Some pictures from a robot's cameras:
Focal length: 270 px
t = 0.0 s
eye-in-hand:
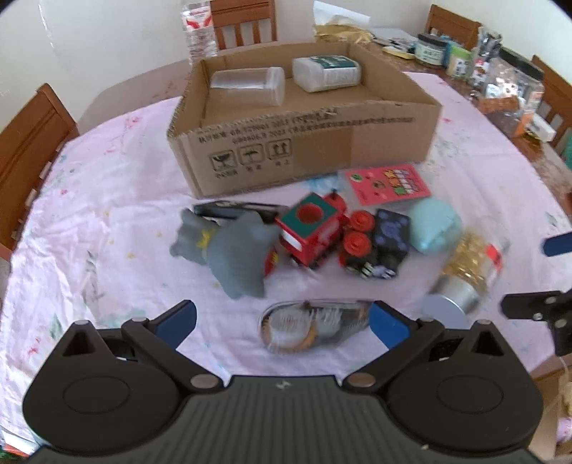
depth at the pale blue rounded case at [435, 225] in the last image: 19 cm
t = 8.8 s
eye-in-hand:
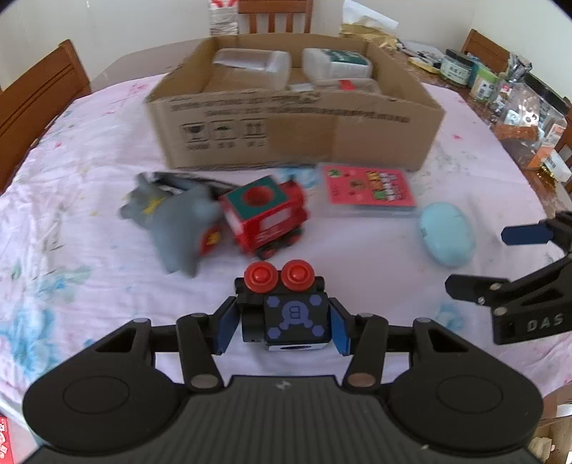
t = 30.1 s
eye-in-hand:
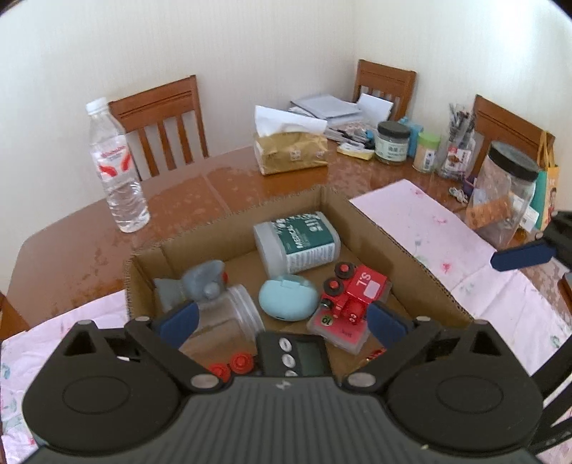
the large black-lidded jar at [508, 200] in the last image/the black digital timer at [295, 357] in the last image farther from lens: The large black-lidded jar
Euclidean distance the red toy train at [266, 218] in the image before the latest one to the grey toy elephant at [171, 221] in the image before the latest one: 6 cm
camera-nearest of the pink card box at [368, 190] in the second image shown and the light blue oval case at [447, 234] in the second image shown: The light blue oval case
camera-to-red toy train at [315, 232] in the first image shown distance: 16 cm
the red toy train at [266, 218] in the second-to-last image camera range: 15 cm
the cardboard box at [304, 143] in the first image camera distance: 21 cm
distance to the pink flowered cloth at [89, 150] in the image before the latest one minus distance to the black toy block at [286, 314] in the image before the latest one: 12 cm
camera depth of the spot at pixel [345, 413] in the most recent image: 5 cm
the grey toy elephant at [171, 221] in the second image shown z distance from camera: 15 cm
